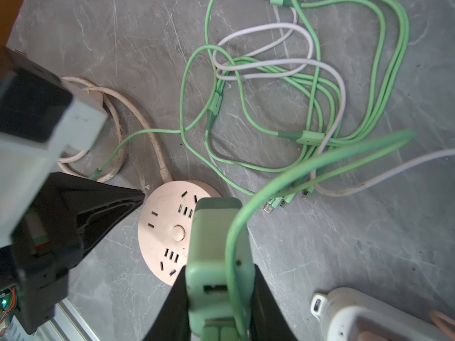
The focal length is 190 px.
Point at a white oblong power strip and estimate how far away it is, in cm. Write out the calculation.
Position in the image: (165, 219)
Endpoints: (148, 266), (192, 180)
Apparent size = sqrt((192 - 148)^2 + (266 - 180)^2) = 97 px
Physical size ≈ 9.9 cm
Distance from the camera = focal length * physical size / apparent size = 190 * 9.9 / 97 = 19.4 cm
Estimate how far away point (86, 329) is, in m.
0.262
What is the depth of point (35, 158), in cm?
10.0
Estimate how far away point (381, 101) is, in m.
0.173
